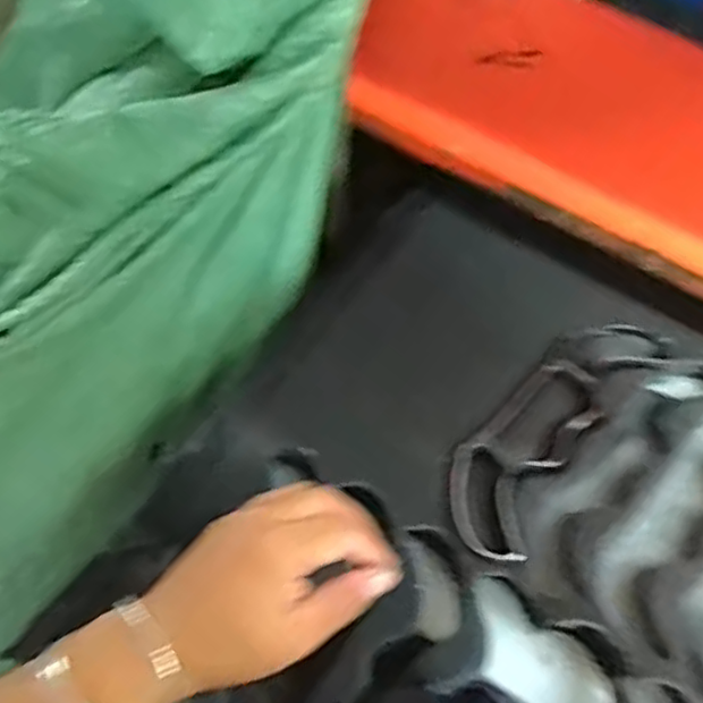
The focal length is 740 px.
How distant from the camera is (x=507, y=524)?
489 mm

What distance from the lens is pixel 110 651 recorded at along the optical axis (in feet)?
1.143

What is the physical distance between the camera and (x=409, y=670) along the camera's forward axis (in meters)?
0.457

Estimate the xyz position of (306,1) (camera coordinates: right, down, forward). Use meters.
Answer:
(-0.030, -0.236, 0.507)

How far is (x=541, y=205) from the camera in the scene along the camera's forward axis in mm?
583

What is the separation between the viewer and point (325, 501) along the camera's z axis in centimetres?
39.1

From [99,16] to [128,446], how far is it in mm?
322

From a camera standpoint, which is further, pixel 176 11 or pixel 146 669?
pixel 176 11

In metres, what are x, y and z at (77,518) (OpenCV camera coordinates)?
(-0.228, 0.139, 0.614)

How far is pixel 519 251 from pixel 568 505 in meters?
0.254

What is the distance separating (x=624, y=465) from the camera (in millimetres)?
537

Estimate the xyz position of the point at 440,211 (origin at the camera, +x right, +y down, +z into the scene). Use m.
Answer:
(0.078, -0.122, 0.651)

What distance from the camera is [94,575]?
1.571 ft

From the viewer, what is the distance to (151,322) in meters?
0.565

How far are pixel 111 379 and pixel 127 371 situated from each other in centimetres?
1.3

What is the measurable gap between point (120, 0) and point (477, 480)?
1.325 ft

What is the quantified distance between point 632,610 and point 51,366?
0.440m

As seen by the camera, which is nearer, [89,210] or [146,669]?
[146,669]

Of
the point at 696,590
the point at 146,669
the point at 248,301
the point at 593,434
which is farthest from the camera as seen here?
the point at 248,301

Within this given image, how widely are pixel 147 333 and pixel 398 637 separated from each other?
0.943 feet

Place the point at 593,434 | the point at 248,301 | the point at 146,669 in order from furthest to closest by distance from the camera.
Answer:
the point at 248,301 > the point at 593,434 > the point at 146,669

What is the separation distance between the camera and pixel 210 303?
0.586 metres

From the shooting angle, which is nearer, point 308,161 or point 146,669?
point 146,669
